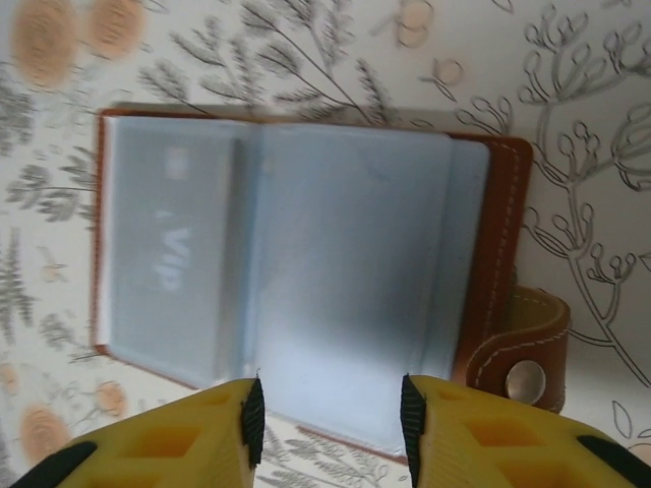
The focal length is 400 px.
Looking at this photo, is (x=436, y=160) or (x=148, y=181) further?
(x=148, y=181)

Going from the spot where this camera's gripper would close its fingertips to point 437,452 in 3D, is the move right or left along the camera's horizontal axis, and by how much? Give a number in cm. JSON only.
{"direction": "right", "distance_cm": 1.8}

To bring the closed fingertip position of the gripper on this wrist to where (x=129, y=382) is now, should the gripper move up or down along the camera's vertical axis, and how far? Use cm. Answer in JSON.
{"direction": "down", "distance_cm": 2.6}

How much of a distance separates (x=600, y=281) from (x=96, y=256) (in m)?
0.18

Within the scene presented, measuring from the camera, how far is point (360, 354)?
123 mm

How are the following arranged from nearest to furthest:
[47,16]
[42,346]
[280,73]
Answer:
[280,73]
[47,16]
[42,346]

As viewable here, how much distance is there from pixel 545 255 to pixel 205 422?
96 millimetres

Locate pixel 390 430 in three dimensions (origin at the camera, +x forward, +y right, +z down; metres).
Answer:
(0.122, 0.019, 0.058)

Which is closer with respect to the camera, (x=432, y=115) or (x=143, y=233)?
(x=432, y=115)

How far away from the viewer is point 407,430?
0.293 feet

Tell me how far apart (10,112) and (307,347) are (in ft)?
0.59

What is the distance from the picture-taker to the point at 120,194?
5.97 inches

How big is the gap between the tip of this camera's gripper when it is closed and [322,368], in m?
0.04

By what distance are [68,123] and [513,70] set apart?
175 millimetres

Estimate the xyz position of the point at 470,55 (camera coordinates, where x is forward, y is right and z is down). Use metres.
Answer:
(0.112, 0.040, -0.053)

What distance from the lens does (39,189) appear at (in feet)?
0.60

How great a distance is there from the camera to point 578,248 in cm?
10.7

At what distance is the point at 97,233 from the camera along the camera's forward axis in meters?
0.17

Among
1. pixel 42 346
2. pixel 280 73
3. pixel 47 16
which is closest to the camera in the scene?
pixel 280 73

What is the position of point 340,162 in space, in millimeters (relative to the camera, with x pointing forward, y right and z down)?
(116, 3, -24)

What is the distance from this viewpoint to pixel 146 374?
0.17 metres

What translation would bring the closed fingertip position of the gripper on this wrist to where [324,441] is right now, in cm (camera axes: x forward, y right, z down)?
(4.8, -0.2, 3.5)

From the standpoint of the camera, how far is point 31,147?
0.593 feet

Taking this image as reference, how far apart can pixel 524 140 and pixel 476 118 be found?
1.5cm

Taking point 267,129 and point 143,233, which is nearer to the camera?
point 267,129

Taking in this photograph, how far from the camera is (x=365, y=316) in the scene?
121 millimetres

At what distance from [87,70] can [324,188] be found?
0.12 m
